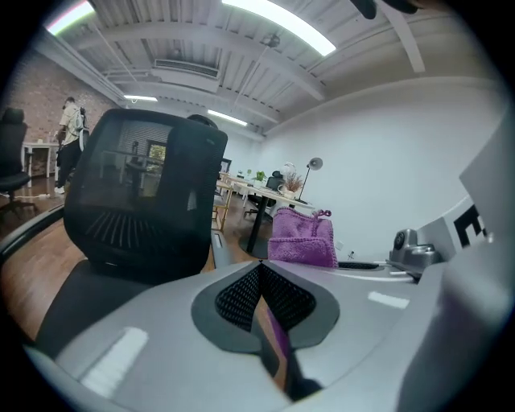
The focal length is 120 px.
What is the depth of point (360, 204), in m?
1.200
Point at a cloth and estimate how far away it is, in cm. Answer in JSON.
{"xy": [302, 237], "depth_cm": 10.8}
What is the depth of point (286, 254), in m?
0.107
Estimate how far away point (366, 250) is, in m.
1.025
